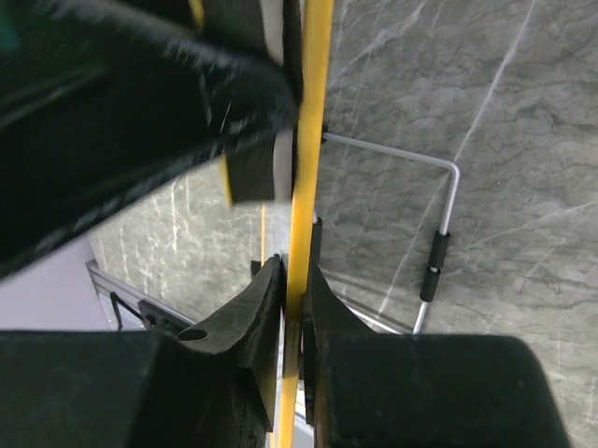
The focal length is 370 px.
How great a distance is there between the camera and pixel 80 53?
6.1 centimetres

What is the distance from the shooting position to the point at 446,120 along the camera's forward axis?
0.226 m

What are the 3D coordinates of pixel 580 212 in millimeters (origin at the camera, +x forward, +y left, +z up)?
(202, -152, 5)

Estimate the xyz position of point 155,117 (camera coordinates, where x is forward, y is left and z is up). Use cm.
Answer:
(7.0, 2.9, 2.0)

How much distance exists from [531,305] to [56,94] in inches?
10.61

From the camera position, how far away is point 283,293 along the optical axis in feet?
0.343

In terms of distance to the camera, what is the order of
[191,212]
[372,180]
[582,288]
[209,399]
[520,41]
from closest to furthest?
[209,399]
[520,41]
[582,288]
[372,180]
[191,212]

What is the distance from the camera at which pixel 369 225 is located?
11.47 inches

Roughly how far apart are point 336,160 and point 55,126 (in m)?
0.233

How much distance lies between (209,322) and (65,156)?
45 millimetres

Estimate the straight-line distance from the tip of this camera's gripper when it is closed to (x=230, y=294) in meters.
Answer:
0.330

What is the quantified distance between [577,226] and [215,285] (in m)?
0.390

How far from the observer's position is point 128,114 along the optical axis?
0.068m

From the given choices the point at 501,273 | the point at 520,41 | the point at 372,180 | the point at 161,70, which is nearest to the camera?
the point at 161,70

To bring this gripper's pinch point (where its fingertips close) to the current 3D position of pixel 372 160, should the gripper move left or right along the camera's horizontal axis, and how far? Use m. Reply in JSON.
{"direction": "right", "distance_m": 0.054}

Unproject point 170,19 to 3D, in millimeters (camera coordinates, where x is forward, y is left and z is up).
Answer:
(63, 23, 35)

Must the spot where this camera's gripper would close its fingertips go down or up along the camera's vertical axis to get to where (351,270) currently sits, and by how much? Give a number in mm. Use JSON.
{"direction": "down", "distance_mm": 24}

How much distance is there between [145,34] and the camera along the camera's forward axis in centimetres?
6.0

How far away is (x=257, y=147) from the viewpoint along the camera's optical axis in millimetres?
81

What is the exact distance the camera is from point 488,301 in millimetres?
255

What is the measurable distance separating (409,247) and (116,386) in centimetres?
26.4

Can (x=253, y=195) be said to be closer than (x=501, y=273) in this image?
Yes

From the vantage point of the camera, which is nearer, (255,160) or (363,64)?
(255,160)

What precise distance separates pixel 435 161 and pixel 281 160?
0.179 metres

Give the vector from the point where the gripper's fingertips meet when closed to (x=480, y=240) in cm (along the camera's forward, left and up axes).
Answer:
(9.2, -12.1, 0.6)

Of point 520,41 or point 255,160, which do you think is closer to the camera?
point 255,160

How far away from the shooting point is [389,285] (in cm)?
30.2
